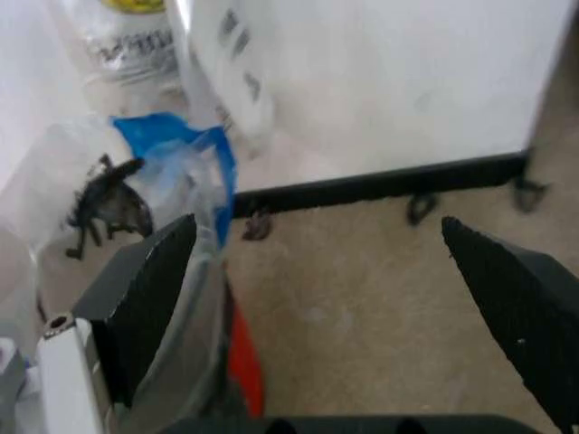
Query: Which is closer to the camera if you compare the spot at pixel column 268, row 44 and the spot at pixel column 295, row 174?
Result: The spot at pixel column 268, row 44.
Query: Estimate the distance from the camera to the spot at pixel column 200, row 95. [inches] A rough figure will do.
Result: 14 in.
Query: In this image, is the spot at pixel column 436, row 347 over 8 in away from the camera? True or false?
Result: True.
Query: What distance is the spot at pixel column 298, row 277 from the camera at (inches)? A rough figure will do.
Result: 21 in.
Query: please estimate depth for the spot at pixel column 210, row 24
[inches] A rough figure will do.
Result: 14 in.
Query: i need the depth for the spot at pixel column 155, row 68
[inches] A rough figure will do.
Result: 16 in.
